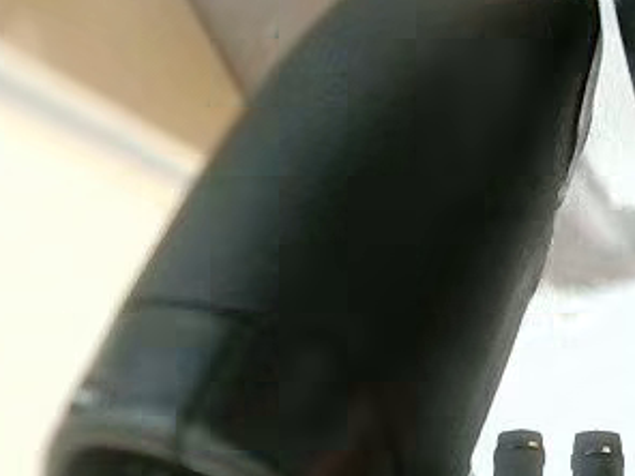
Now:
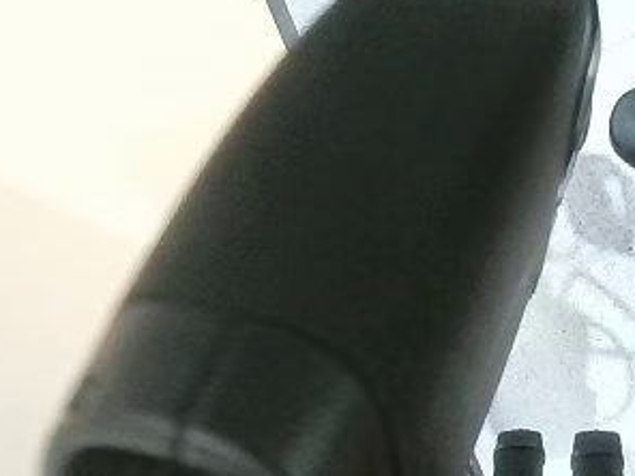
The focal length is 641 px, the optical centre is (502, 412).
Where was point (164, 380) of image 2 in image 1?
on the gripper
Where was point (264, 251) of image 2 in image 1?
on the gripper
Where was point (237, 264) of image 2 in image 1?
on the gripper
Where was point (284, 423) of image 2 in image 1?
on the gripper
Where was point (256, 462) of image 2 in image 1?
on the gripper
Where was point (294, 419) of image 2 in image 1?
on the gripper
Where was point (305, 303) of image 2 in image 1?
on the gripper
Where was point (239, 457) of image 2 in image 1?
on the gripper
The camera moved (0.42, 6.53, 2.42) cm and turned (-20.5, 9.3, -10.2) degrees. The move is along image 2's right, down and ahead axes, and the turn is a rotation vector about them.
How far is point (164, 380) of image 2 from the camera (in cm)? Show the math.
Same point in image 1: it moves with the camera, so can't triangulate
Depth ≈ 4.8 cm
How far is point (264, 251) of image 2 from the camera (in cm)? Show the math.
Same point in image 1: it moves with the camera, so can't triangulate
Depth ≈ 5.2 cm
